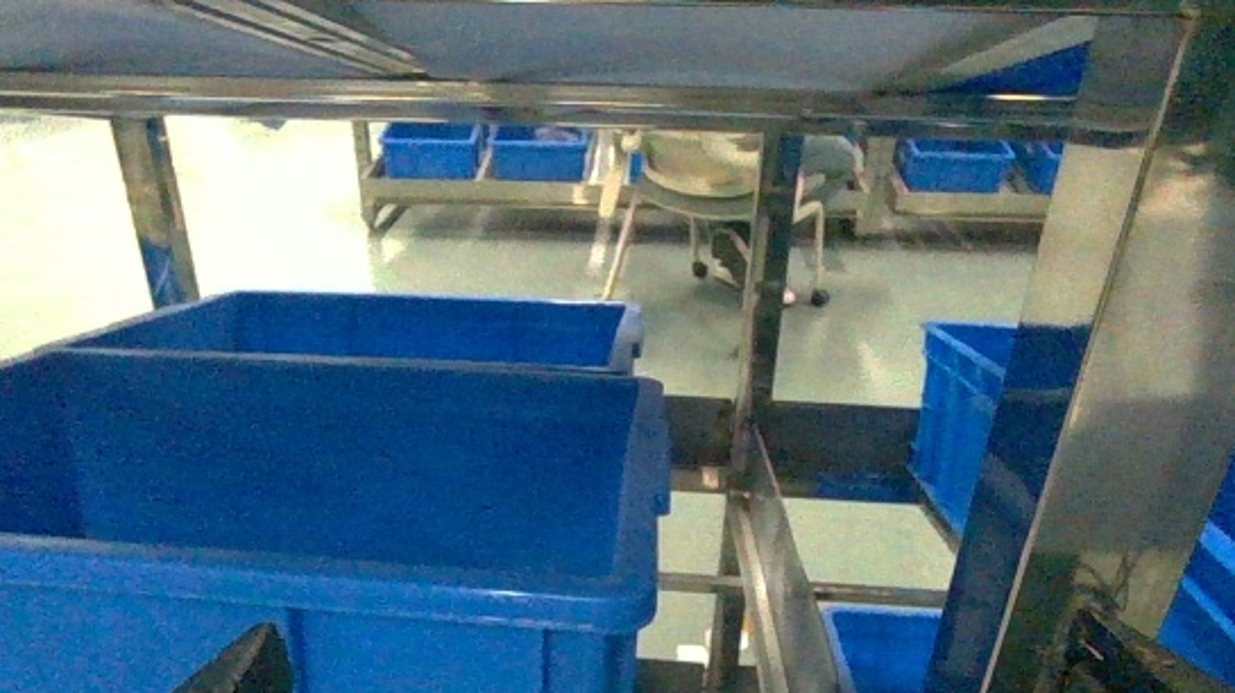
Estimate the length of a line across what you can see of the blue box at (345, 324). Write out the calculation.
Actual size ≈ 47.7 cm
Opposite edges: (142, 316), (643, 337)
Apparent size = √((643 − 142)² + (337 − 316)²) = 501 px
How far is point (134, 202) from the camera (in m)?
0.946
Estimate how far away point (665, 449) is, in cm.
51.1
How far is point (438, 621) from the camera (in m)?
0.347
